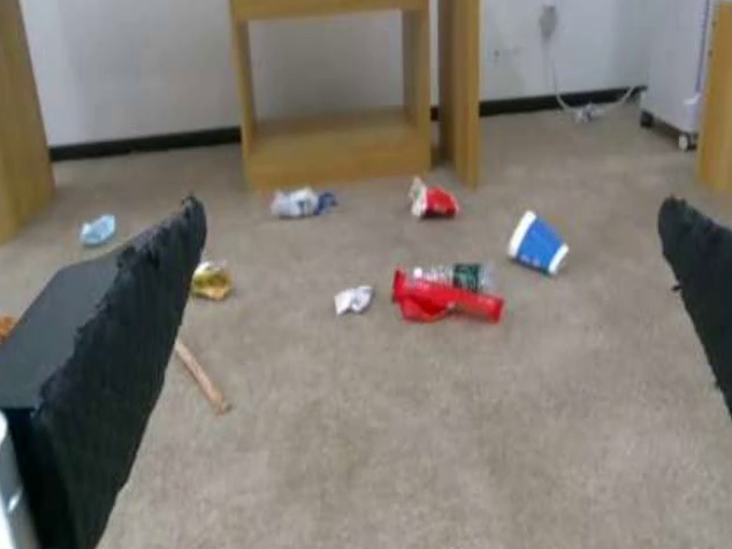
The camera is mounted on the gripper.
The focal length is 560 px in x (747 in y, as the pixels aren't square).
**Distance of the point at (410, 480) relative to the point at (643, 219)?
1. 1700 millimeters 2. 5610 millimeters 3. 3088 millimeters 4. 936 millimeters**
4

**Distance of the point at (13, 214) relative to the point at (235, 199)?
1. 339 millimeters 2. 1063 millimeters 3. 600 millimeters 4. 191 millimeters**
3

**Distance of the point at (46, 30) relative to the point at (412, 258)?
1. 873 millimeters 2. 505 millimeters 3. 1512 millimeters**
3

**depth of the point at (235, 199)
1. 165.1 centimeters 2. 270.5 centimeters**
1

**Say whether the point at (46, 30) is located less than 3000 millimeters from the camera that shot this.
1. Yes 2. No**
1

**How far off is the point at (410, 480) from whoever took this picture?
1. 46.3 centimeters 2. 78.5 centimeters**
2

